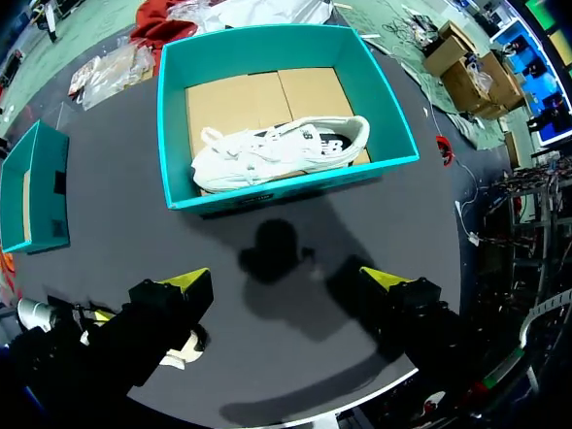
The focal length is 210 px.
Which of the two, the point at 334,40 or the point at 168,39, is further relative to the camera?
the point at 168,39

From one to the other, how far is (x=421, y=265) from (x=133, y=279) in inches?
25.72

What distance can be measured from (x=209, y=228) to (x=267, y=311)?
0.190 meters

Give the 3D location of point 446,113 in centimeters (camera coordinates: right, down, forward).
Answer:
(163.0, -97.7, 141.4)

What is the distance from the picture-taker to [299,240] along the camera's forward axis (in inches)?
14.88

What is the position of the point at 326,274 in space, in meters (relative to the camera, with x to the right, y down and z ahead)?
(0.079, 0.116, 0.382)

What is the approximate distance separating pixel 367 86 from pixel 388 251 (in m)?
0.344

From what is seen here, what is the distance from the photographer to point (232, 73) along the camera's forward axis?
1.152 feet

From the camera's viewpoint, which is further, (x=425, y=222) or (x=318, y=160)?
(x=425, y=222)

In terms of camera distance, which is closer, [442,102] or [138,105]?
[138,105]

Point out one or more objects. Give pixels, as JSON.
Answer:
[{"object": "box", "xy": [281, 191]}]

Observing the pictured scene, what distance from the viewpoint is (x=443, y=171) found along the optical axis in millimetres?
445

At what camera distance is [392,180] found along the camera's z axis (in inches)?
16.31

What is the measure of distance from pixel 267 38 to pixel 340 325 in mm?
587

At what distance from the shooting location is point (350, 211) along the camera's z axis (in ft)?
1.295

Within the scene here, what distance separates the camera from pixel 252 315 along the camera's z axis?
0.358 meters

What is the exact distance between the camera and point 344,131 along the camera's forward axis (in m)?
0.328

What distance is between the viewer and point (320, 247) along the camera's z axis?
38.3cm
